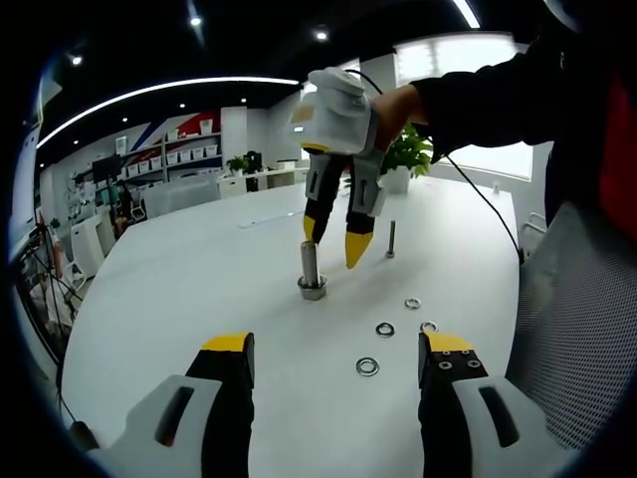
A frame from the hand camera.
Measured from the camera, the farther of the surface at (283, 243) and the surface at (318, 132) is the surface at (283, 243).
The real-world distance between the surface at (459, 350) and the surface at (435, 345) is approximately 13 millimetres.
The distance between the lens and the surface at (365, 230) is 219 millimetres.
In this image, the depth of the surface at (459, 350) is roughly 78 millimetres.
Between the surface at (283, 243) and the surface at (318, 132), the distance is 295 millimetres.
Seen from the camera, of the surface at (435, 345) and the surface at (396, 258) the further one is the surface at (396, 258).
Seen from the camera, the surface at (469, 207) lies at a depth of 691 millimetres.
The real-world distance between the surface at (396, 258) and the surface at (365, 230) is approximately 143 millimetres.
